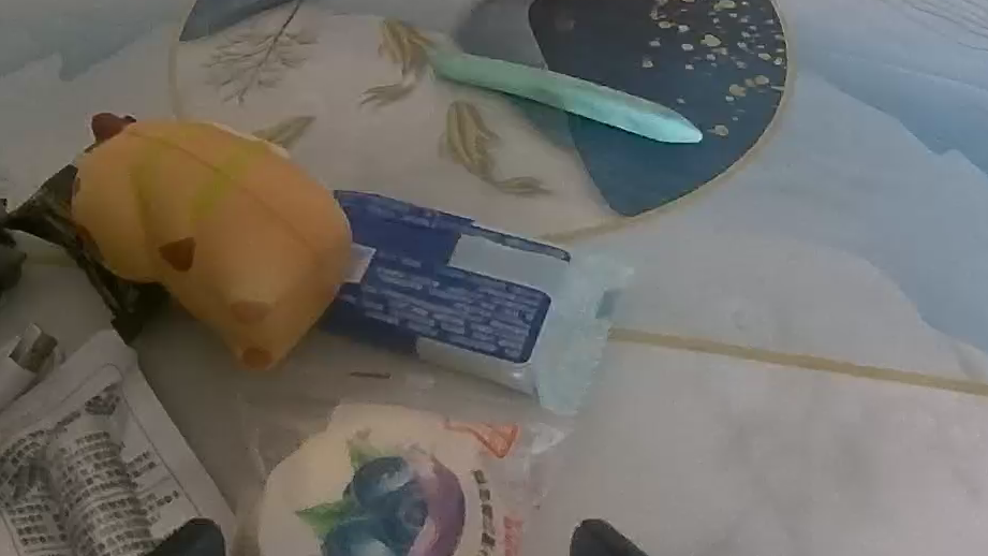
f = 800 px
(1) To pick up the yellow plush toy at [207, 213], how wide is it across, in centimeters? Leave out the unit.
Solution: 4.2
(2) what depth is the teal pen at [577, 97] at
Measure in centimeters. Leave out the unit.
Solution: 24.7
